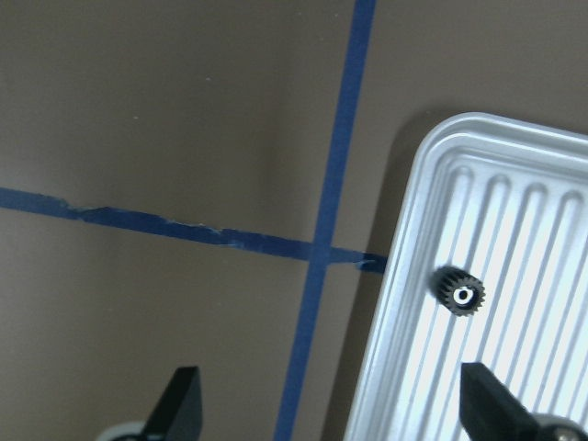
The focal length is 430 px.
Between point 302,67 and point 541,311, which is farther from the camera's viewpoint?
point 541,311

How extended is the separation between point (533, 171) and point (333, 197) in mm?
103

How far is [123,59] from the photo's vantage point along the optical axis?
206 mm

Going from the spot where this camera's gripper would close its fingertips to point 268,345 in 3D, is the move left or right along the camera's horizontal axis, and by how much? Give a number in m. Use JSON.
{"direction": "left", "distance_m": 0.026}

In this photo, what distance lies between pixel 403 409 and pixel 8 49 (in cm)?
27.3

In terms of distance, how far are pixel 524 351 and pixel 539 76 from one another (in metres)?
0.145

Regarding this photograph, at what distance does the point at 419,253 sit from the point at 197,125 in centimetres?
13.0

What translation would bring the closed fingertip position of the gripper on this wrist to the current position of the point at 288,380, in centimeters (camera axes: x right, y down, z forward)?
(-1.6, 2.9, 7.1)

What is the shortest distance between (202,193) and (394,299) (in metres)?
0.114

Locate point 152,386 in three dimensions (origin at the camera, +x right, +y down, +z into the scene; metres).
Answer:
(-0.077, 0.089, 0.229)

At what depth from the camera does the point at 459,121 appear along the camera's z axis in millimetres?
206

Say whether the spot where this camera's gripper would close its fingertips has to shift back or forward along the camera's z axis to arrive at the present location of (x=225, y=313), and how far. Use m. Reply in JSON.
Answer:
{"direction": "forward", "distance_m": 0.065}

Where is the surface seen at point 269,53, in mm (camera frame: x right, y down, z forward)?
(-13, -81, 208)

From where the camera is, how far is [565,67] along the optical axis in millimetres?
214

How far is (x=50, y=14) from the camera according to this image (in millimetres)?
202

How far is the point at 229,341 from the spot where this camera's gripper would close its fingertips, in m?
0.082

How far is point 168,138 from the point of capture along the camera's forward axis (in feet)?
0.695

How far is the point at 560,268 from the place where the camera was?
22.6cm

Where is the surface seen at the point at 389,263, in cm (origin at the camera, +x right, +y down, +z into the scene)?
(4.8, 2.2, 21.9)

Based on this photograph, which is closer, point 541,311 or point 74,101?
point 74,101

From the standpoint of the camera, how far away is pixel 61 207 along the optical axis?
0.215 meters

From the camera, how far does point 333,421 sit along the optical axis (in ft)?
0.772

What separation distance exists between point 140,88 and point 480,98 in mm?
169

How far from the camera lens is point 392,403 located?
0.234 m
